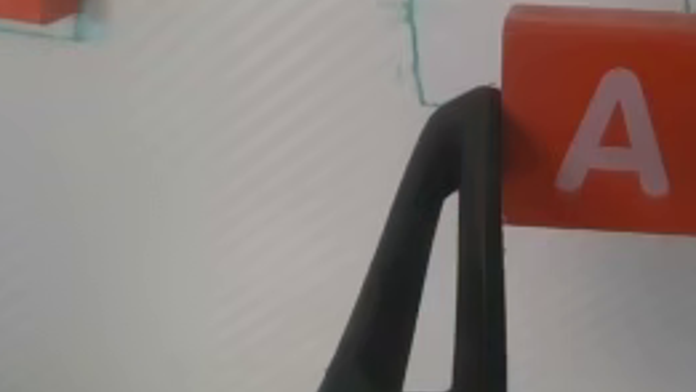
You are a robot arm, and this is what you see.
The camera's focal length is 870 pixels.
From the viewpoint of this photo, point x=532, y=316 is 0.205 m away.
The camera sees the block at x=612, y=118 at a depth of 0.113 m.
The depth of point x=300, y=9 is 0.187 m.
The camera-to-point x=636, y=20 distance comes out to 0.112 m.
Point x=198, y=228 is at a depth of 0.217 m.
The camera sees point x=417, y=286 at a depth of 0.098 m.
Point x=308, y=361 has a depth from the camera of 0.226 m.
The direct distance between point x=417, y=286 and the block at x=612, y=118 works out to 0.037 m.
